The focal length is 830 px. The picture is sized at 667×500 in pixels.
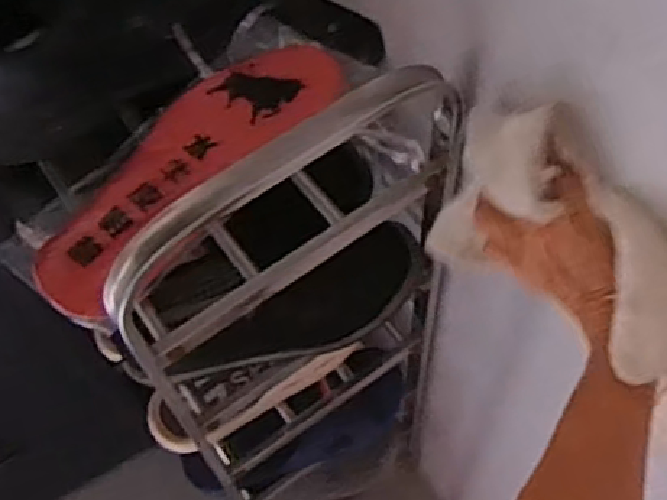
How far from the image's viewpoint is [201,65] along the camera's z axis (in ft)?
2.018

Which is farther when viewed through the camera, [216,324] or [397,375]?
[397,375]

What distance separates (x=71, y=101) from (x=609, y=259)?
1.426ft

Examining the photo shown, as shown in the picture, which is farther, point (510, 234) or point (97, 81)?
point (97, 81)

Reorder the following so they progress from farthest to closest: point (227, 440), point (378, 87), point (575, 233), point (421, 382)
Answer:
1. point (421, 382)
2. point (227, 440)
3. point (378, 87)
4. point (575, 233)

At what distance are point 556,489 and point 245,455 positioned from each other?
0.463 meters

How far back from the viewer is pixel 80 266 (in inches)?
21.18

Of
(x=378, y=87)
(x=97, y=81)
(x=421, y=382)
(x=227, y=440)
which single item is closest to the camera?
(x=378, y=87)

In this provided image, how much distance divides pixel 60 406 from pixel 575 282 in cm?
115.3

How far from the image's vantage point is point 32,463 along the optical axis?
1378 millimetres

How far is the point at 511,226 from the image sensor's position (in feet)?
1.553

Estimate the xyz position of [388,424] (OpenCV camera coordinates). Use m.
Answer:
(0.066, 0.211, 1.005)

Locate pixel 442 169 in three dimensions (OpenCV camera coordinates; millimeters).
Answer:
(76, -56, 582)

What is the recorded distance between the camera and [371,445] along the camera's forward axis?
39.99 inches

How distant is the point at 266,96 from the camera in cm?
60.1

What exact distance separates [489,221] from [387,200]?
0.098 meters

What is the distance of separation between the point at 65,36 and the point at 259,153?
253 millimetres

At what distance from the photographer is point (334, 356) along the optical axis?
2.692ft

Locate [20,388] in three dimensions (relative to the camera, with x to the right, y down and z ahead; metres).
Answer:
(-0.510, 0.226, 1.330)

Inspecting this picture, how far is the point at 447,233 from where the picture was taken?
556 mm

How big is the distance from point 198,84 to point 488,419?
1.429ft

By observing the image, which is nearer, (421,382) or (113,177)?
(113,177)

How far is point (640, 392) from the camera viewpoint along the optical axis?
402mm
